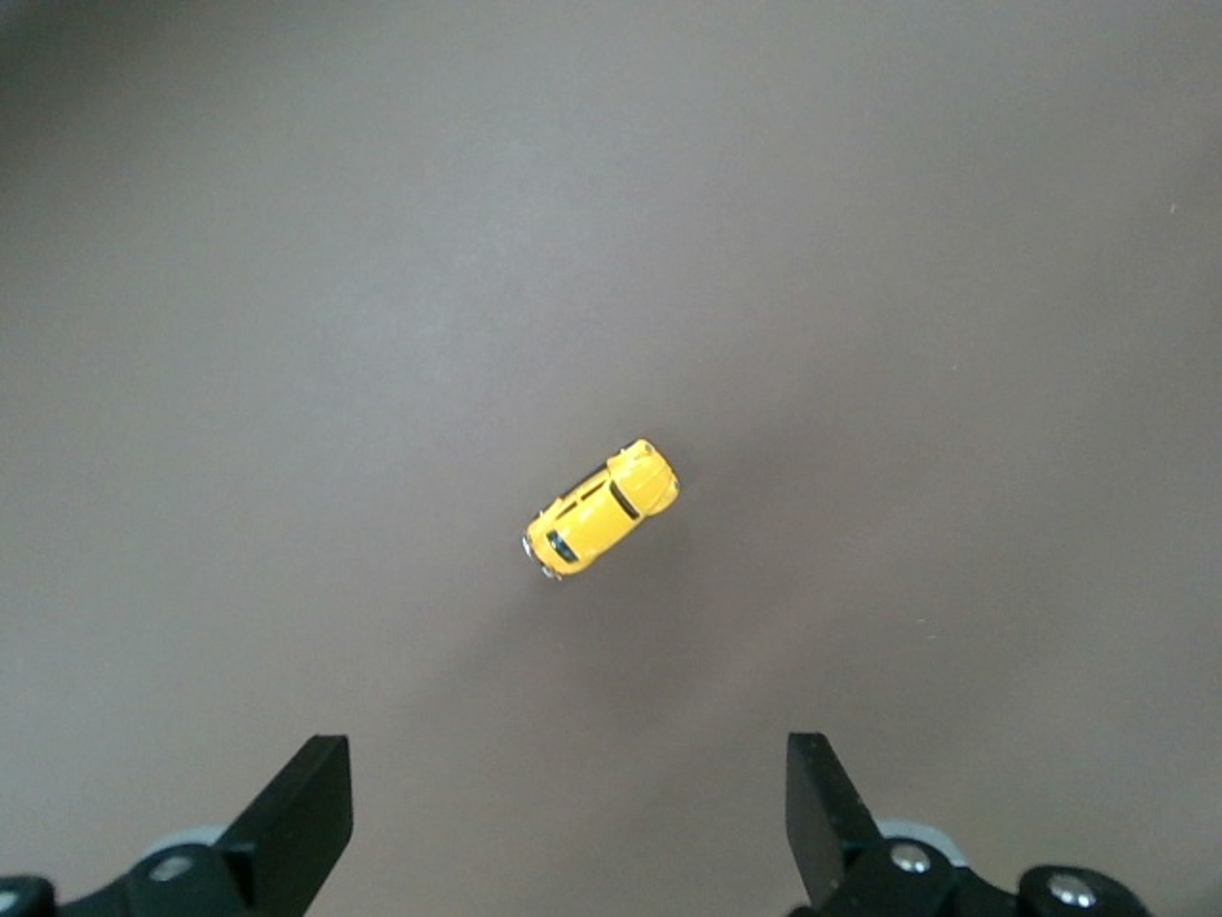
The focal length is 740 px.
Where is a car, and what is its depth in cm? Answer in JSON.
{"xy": [606, 511], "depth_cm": 47.7}
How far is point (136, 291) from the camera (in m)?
0.462
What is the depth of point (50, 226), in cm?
45.3
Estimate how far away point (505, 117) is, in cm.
47.0
